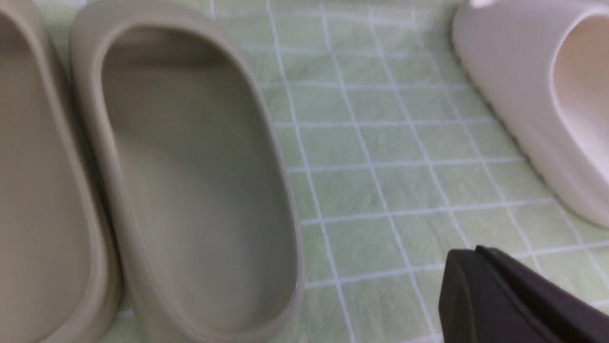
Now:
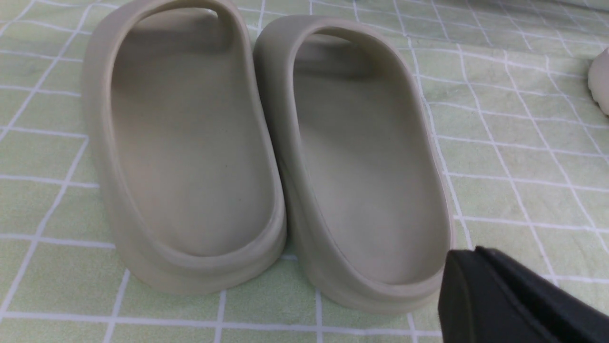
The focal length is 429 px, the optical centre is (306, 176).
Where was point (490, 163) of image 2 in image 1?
[352, 149]
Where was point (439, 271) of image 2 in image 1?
[286, 309]
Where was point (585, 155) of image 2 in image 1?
[445, 124]
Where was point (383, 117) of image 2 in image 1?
[230, 120]
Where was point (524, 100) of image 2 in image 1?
[388, 66]
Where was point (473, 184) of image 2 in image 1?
[334, 177]
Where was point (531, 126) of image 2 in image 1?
[394, 97]
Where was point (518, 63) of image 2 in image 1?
[383, 21]
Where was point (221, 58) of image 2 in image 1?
[18, 65]
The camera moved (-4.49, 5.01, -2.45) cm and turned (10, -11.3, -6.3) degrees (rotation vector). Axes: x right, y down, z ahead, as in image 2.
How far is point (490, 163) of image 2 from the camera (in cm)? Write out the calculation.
Match in image 1: (352, 149)
Lens distortion: small
Without the rotation = (352, 149) rotated by (-10, 11.3, 6.3) degrees = (440, 235)
Disparity in y = 235 - 163 = 72 px
Pixels from centre = 235 - 176 = 59 px
Depth = (focal length · move down - pixels from centre · move ahead) / disparity = (429 · 5.01 - 59 · (-2.45)) / 72 = (2149.29 - (-144.55)) / 72 = 2293.84 / 72 = 31.9 cm
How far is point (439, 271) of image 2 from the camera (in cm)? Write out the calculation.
Match in image 1: (286, 309)
Lens distortion: small
Without the rotation = (286, 309) rotated by (-10, 11.3, 6.3) degrees = (353, 400)
Disparity in y = 400 - 271 = 129 px
Pixels from centre = 400 - 176 = 224 px
Depth = (focal length · move down - pixels from centre · move ahead) / disparity = (429 · 5.01 - 224 · (-2.45)) / 129 = (2149.29 - (-548.8)) / 129 = 2698.09 / 129 = 20.9 cm
